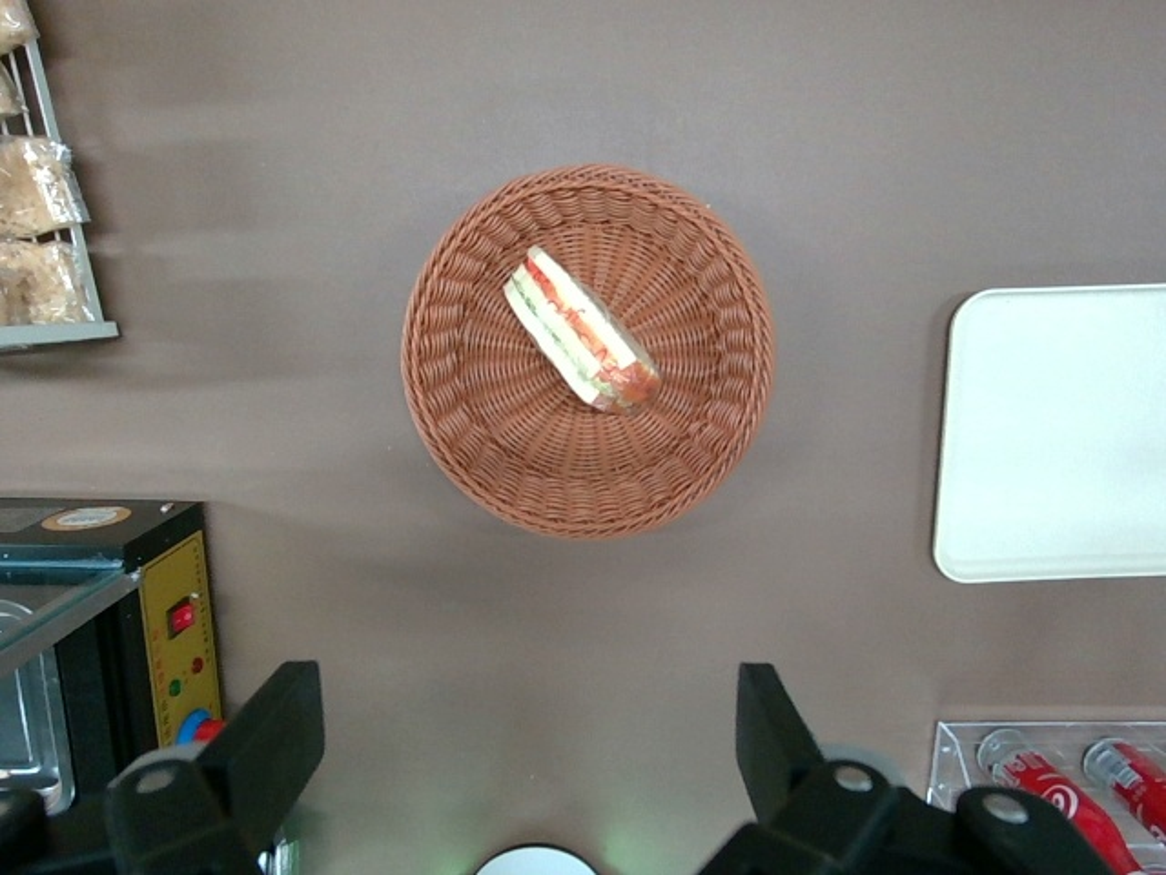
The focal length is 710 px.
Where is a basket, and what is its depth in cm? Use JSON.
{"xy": [476, 438], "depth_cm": 60.8}
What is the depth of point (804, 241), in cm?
59.4
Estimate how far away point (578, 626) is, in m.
0.664
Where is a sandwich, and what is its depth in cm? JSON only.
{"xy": [580, 332], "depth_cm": 50.4}
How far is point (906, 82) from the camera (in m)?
0.568
